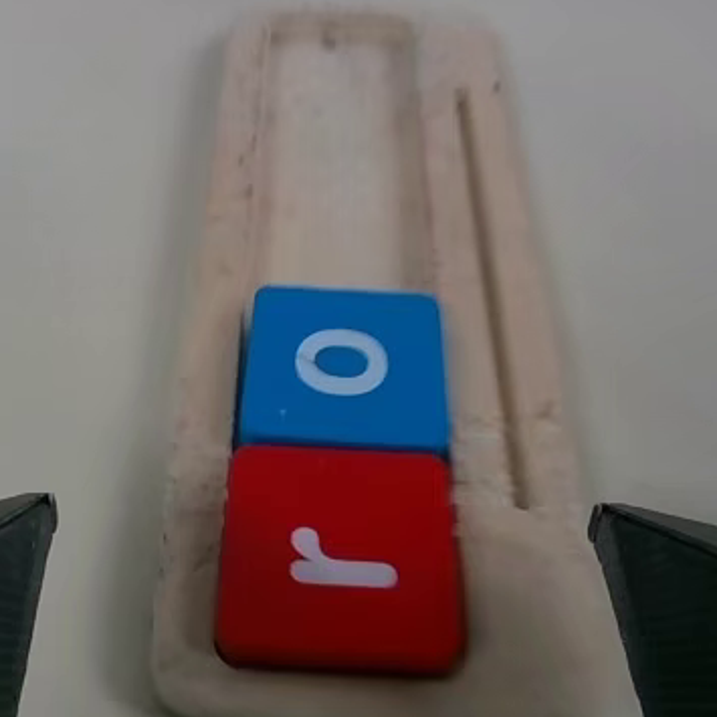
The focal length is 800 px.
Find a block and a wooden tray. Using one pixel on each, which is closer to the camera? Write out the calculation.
Block: at (340, 560), depth ≈ 10.5 cm
Wooden tray: at (366, 170), depth ≈ 16.0 cm
Comparison: 10.5 < 16.0
Closer to the camera: block
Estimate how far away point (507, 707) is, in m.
0.10
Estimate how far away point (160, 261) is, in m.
0.15
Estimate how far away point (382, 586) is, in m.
0.10
